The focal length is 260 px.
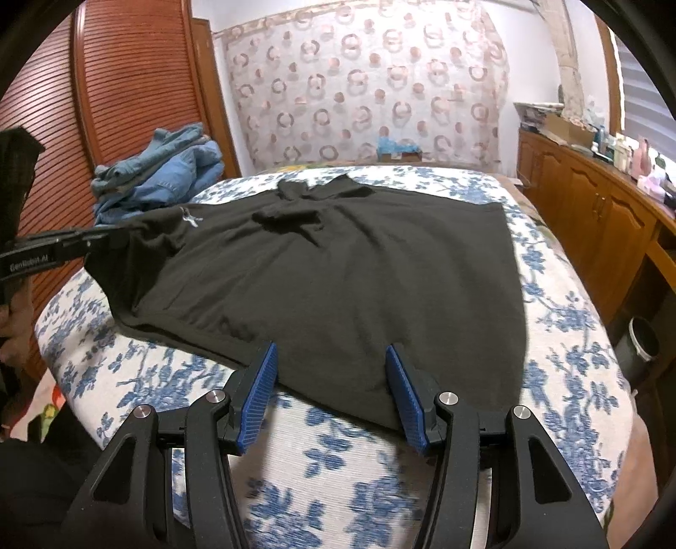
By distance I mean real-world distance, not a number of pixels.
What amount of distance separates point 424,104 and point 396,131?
332mm

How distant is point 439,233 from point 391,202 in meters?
0.079

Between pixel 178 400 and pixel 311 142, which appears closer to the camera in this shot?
pixel 178 400

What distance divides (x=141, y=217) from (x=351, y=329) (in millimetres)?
217

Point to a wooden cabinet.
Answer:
(600, 211)

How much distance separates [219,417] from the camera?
6.8 centimetres

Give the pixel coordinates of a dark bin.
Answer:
(642,344)

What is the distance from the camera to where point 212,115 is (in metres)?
1.158

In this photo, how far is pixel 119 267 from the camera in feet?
0.559

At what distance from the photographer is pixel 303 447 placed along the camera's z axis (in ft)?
0.328

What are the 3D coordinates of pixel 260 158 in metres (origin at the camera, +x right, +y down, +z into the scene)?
(-0.659, -1.128, 2.180)

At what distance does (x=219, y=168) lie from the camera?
506 millimetres

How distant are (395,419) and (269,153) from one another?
2.431 m

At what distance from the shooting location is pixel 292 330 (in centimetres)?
15.0

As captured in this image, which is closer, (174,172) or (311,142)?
(174,172)

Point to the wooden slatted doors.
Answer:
(127, 93)

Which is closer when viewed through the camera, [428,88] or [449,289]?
[449,289]

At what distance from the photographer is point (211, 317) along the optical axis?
170 mm

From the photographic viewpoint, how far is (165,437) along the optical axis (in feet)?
0.194

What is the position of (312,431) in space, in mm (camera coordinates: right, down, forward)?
(-9, 70, 106)
